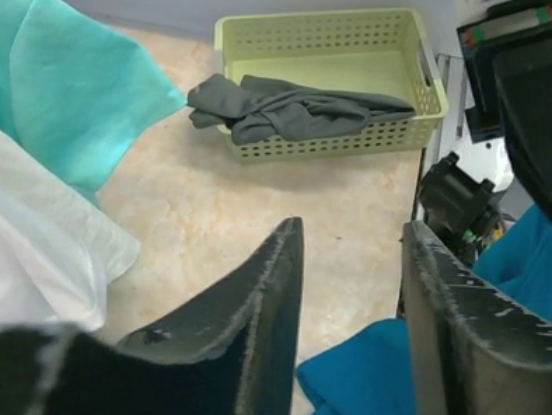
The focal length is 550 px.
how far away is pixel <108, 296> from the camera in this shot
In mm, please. About 674 mm
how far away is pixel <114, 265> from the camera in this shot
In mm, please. About 495 mm
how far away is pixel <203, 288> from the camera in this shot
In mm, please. About 672 mm
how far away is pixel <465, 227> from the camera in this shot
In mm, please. About 555 mm
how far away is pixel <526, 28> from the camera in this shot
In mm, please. About 174 mm
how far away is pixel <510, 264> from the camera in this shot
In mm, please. About 319 mm
